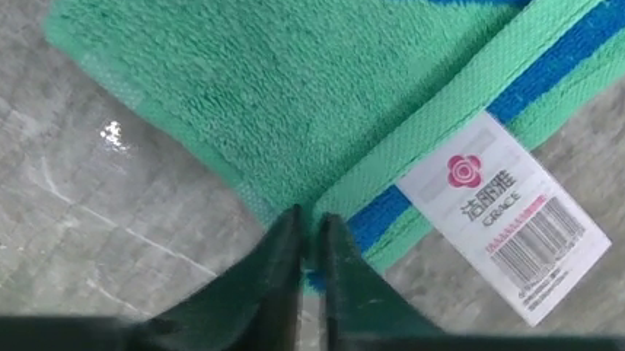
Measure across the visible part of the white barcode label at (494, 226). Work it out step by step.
Real size ≈ 3.1 cm
Edges: (464, 256), (549, 174)
Size in the image = √((549 - 464)² + (256 - 174)²) = 118 px
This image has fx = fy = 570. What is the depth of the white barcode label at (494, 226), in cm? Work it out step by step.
Distance = focal length × real size / size in the image = 570 × 3.1 / 118 = 15.0 cm
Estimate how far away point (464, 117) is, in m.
0.146
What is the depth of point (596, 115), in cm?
18.4
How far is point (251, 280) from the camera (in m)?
0.097
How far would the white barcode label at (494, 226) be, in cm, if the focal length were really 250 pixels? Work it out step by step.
Distance = focal length × real size / size in the image = 250 × 3.1 / 118 = 6.6 cm
